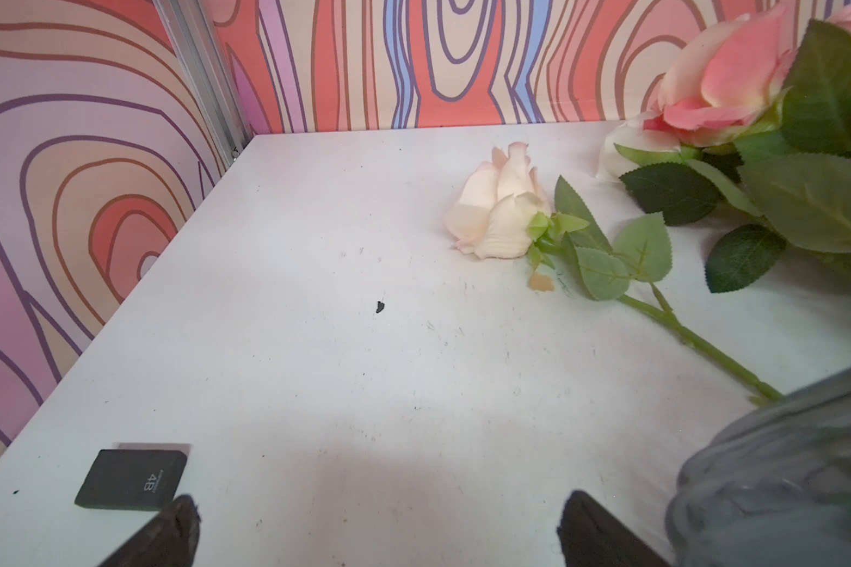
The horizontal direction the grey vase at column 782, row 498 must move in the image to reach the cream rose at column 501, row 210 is left.
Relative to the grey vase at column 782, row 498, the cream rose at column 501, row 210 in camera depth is farther.
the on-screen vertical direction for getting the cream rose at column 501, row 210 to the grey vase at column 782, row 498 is down
